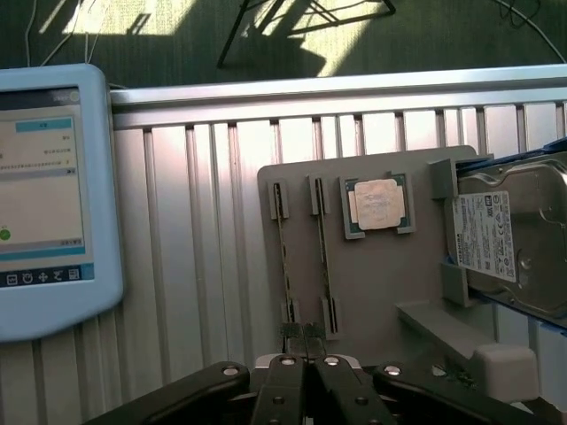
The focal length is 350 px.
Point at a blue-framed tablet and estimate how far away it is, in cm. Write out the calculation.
Location: (59, 241)
Edges: (61, 65), (61, 328)
Size in pixels = 328 − 65 = 263 px
True size ≈ 22.1 cm
Depth = focal length × true size ÷ size in pixels = 350 × 22.1 ÷ 263 = 29.4 cm
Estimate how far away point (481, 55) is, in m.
1.168
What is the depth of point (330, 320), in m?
0.309
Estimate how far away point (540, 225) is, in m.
0.205
